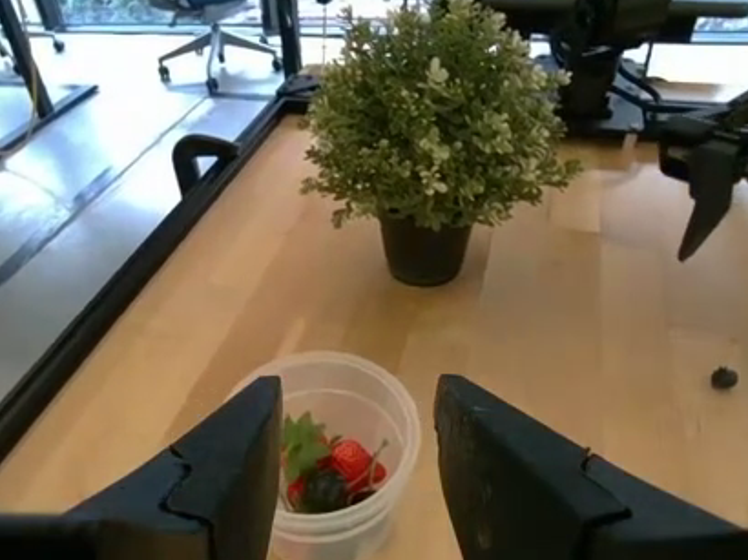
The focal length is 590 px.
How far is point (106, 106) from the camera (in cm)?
293.4
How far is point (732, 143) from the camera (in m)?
0.42
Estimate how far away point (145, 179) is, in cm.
237.6
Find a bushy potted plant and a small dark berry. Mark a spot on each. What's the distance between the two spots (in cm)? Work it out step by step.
Bushy potted plant: at (435, 123), depth ≈ 38.9 cm
Small dark berry: at (727, 376), depth ≈ 39.3 cm
Gap in the image plane ≈ 26.0 cm
Depth gap = 39.3 − 38.9 = 0.4 cm
Distance = √(gap in the image plane² + depth gap²) = √(26.0² + 0.4²) = 26.0 cm
